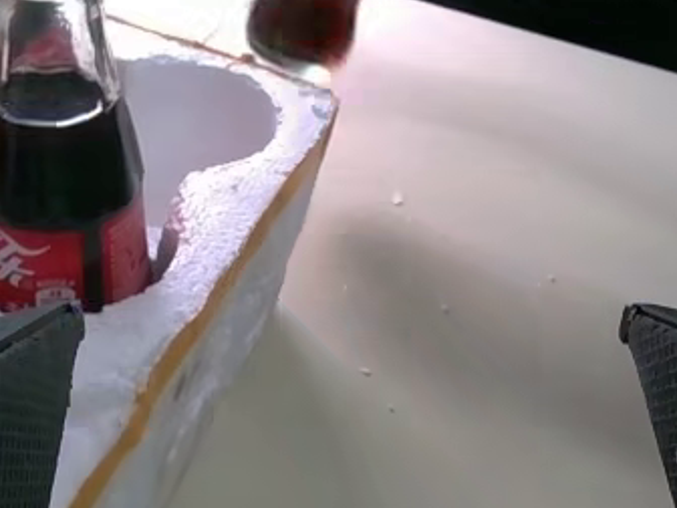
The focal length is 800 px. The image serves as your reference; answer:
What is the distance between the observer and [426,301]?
0.368m

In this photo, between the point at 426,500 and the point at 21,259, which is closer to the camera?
the point at 21,259

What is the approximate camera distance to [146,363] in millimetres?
193

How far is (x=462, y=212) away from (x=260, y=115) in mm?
179

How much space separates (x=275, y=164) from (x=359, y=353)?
0.109 meters

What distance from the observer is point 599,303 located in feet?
1.291

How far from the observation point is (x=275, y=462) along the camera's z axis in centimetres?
28.3

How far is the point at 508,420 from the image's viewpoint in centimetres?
32.3

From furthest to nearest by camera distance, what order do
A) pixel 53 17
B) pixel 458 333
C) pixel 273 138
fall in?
pixel 458 333 > pixel 273 138 > pixel 53 17

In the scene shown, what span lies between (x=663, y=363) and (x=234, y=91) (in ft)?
0.694

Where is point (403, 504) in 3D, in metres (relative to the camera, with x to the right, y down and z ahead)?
(0.023, 0.089, 0.282)

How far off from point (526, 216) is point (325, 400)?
18.5 cm

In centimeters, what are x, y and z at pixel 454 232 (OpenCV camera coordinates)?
(5.9, -1.1, 41.5)

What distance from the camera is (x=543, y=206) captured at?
1.480 ft

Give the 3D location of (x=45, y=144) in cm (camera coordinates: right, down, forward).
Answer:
(-6.7, -2.5, 17.9)

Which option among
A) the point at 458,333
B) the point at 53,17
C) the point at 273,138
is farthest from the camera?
the point at 458,333

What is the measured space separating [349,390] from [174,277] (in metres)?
0.123

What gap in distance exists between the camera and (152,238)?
9.73 inches

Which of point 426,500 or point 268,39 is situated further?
point 268,39

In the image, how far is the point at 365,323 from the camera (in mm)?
349

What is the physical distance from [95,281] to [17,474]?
124 mm

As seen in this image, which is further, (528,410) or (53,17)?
(528,410)

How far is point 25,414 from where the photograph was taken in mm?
82
